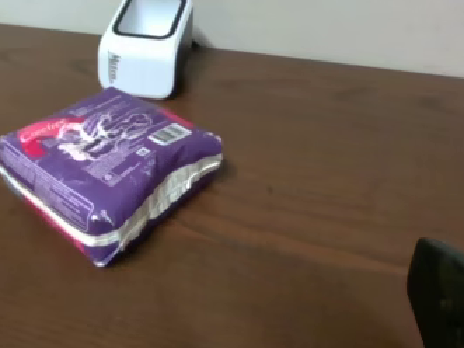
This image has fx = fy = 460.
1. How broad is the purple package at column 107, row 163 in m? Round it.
0.12
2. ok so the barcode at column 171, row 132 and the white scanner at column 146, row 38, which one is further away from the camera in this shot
white scanner
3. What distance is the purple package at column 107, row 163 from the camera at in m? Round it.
0.31
